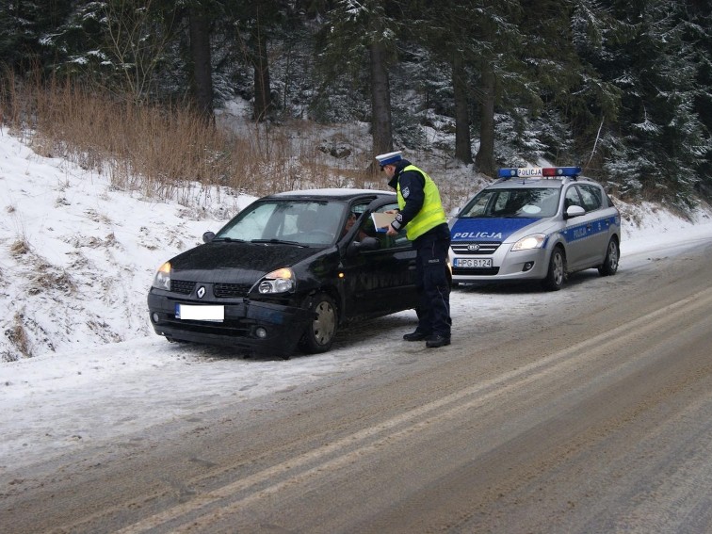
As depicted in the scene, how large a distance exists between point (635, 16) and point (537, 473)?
90.5 feet

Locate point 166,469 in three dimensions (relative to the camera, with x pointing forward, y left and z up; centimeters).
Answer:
(497, 112, -119)

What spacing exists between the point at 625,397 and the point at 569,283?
797 centimetres

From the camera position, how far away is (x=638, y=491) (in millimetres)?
4565

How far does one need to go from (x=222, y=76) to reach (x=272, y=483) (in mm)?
25572

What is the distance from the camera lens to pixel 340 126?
26.2m

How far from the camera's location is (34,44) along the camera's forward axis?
21.6 metres

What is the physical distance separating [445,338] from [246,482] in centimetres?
432

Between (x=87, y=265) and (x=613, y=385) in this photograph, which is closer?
(x=613, y=385)

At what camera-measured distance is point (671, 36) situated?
1122 inches

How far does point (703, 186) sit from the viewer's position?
112ft

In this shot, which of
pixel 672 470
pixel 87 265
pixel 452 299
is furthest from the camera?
pixel 452 299

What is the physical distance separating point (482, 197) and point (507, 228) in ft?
4.82

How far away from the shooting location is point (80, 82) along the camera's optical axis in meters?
18.7

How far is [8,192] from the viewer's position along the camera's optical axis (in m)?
11.5

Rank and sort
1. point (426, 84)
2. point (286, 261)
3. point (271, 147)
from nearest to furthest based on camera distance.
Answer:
1. point (286, 261)
2. point (271, 147)
3. point (426, 84)

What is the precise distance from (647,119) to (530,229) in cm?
1872

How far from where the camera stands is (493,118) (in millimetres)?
24530

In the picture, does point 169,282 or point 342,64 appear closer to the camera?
point 169,282

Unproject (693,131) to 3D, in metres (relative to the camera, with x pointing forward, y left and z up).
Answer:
(28.81, -11.63, 4.67)

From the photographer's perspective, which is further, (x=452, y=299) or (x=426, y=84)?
(x=426, y=84)

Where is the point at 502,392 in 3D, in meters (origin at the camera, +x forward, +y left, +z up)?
(6.67, -1.16, -1.00)

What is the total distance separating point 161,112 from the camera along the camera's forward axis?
16.6 meters
